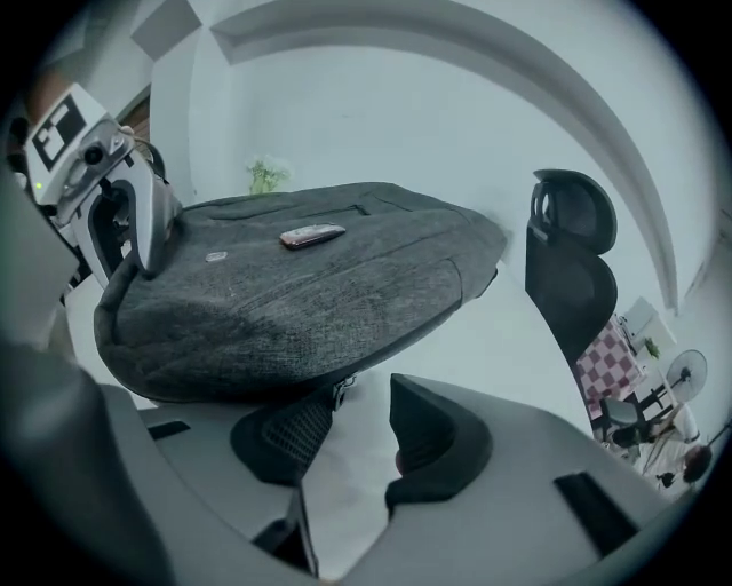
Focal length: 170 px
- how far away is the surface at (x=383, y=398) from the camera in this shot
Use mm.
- About 112 mm from the camera.
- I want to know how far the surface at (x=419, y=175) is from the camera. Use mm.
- 539 mm or so.
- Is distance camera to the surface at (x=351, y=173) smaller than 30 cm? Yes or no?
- no
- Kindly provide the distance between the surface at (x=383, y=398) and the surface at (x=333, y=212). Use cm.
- Roughly 27.1 cm.
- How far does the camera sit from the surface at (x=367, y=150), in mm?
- That's 512 mm.
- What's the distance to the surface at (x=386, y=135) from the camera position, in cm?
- About 47.2 cm.
